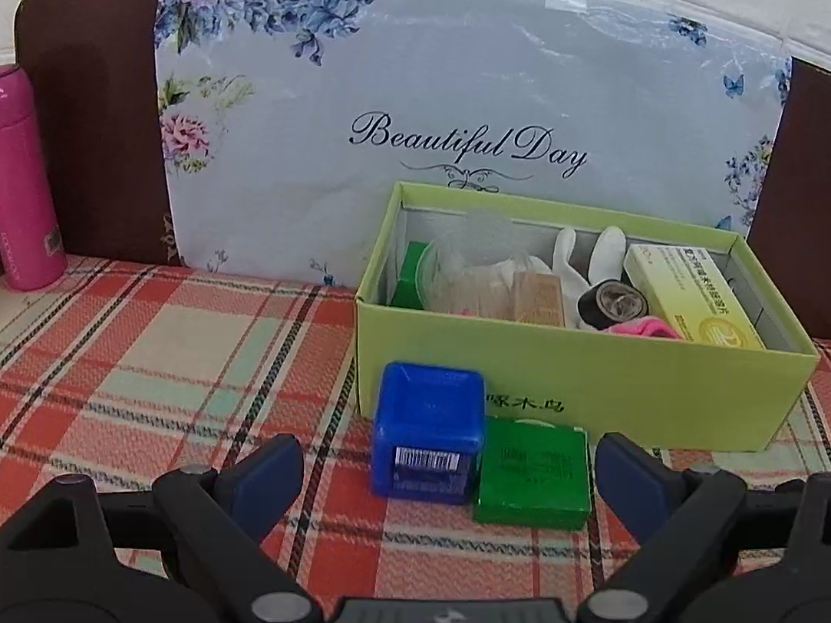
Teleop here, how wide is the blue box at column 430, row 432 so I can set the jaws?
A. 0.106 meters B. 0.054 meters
B
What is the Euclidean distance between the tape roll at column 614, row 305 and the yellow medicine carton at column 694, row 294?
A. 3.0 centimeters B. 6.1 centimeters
B
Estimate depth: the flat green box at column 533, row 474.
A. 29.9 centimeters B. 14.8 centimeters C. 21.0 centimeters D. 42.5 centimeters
A
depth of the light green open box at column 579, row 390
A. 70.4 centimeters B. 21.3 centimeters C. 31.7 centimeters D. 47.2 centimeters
C
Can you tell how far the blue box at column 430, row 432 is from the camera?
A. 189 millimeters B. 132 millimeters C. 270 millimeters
C
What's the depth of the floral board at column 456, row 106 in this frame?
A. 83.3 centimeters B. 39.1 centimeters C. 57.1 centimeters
B
